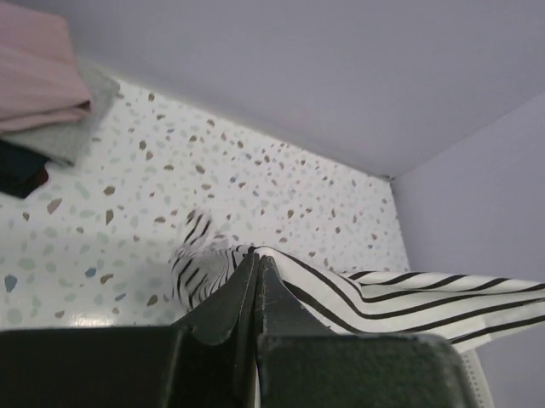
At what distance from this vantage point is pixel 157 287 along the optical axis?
0.51 meters

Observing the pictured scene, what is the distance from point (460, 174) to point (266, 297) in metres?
0.96

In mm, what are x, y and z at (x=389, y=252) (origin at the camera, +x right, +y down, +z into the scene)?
(297, 123, 883)

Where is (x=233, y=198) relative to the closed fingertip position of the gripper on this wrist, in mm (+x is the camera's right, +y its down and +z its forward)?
(-80, -41, 519)

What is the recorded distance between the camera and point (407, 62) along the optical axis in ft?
2.20

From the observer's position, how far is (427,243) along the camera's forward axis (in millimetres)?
935

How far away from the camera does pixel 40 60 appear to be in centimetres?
48.0

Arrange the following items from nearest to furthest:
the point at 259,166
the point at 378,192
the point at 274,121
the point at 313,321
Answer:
the point at 313,321, the point at 259,166, the point at 274,121, the point at 378,192

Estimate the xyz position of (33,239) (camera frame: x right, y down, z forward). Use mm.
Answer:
(-331, 44, 445)

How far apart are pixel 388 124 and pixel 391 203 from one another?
26.0 cm

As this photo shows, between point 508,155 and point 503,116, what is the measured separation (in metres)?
0.11

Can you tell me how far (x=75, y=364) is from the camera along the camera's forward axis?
0.03 metres

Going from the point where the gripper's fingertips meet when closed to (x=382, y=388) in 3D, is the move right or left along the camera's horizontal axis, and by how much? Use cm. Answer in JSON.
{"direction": "right", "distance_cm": 1.8}

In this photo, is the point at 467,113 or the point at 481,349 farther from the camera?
the point at 467,113

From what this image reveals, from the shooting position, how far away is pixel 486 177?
2.766 feet

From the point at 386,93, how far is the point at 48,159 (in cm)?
66.0

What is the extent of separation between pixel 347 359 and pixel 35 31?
0.65 meters

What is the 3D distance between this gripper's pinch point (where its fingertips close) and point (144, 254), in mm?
427

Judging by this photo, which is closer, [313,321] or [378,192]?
[313,321]

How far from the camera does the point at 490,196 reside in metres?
0.82

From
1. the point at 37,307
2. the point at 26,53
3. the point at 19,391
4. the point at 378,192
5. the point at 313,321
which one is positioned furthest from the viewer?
the point at 378,192

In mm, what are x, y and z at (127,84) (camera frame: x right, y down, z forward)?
(-290, -236, 634)

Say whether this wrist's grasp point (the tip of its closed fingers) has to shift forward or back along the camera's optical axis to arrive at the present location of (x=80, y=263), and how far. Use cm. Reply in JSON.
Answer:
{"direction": "forward", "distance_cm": 31.6}

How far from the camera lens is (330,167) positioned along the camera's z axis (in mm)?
894

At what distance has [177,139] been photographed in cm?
64.7

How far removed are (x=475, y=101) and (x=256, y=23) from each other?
549 millimetres

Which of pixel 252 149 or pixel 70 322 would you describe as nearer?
pixel 70 322
